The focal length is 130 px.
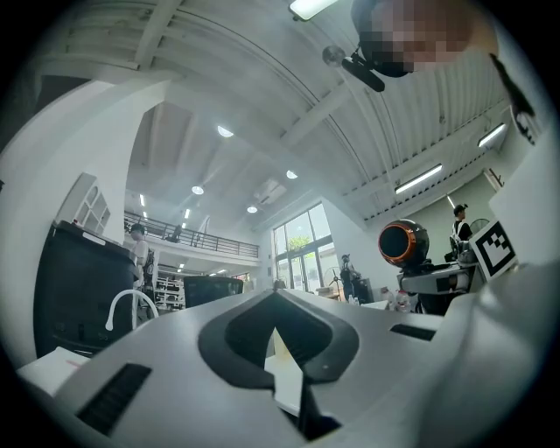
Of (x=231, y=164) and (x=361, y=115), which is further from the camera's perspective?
(x=231, y=164)

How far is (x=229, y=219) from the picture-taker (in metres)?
7.082

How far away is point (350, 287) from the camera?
9.455 feet

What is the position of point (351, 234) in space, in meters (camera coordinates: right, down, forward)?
(2.524, 0.371, 4.271)

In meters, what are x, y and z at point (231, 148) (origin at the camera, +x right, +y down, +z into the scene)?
(-1.622, -2.558, 3.973)

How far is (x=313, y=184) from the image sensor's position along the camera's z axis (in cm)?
206.0

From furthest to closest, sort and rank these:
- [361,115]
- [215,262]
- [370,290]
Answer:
[215,262] → [370,290] → [361,115]

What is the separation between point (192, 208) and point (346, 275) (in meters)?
7.064

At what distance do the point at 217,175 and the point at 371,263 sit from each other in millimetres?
6399

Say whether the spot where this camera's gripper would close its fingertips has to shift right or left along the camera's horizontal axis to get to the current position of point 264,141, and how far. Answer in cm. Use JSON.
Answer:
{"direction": "left", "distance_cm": 17.5}

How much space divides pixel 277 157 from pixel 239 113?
2.277 feet

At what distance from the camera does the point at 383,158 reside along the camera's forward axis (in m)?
1.634

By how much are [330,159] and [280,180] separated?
3667mm

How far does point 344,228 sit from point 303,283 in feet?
9.880

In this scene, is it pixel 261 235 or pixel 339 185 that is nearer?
pixel 339 185

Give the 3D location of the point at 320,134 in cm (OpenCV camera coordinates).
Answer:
(55.9, -120.7, 153.7)

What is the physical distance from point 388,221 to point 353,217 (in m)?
1.528

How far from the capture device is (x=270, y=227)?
768.1 centimetres

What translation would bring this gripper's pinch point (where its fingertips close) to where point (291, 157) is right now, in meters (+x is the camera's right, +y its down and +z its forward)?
(0.154, -0.905, 1.488)

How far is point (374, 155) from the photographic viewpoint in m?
1.820

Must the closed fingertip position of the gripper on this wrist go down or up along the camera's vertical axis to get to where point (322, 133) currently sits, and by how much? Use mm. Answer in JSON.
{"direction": "up", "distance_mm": 1269}

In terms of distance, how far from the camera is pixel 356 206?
10.653 feet

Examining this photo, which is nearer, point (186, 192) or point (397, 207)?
point (397, 207)

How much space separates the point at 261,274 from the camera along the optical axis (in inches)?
278.63

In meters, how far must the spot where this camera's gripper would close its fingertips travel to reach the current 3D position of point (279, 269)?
7.048

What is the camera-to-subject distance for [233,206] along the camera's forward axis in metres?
6.596

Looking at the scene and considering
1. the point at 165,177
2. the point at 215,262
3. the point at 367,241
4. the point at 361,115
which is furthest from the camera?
the point at 215,262
